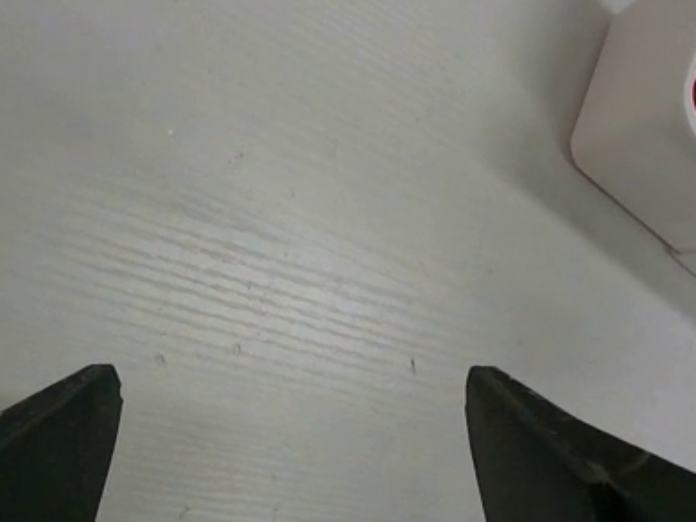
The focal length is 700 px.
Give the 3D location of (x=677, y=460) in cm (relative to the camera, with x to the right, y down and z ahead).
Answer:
(14.6, 8.9, 30.9)

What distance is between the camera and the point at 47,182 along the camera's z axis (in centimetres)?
19.3

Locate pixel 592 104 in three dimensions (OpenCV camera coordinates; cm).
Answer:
(9.9, -6.3, 29.0)

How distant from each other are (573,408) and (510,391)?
170 millimetres

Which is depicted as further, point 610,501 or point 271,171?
point 271,171

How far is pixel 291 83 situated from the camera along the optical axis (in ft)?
0.774

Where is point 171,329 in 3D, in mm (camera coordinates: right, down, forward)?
(-52, 20, 205)

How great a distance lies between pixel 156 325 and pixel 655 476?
14.9 cm

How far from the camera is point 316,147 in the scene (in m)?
0.237

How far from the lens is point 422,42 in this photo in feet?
0.870

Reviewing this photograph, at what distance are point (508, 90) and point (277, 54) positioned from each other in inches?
3.94

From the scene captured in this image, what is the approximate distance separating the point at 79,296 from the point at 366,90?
12.1cm

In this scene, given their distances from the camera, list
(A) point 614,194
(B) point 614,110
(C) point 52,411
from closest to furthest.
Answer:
(C) point 52,411 → (B) point 614,110 → (A) point 614,194

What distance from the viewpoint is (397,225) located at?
250 mm

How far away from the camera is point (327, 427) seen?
22.6 centimetres

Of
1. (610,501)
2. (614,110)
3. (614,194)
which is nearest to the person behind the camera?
(610,501)

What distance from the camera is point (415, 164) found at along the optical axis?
25.7cm

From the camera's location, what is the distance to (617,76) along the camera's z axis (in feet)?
0.930

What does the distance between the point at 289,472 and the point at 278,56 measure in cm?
13.5

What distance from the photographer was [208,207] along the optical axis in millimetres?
216

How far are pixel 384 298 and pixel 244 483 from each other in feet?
0.255

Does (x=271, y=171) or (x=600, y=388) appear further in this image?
(x=600, y=388)

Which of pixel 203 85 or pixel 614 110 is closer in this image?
pixel 203 85
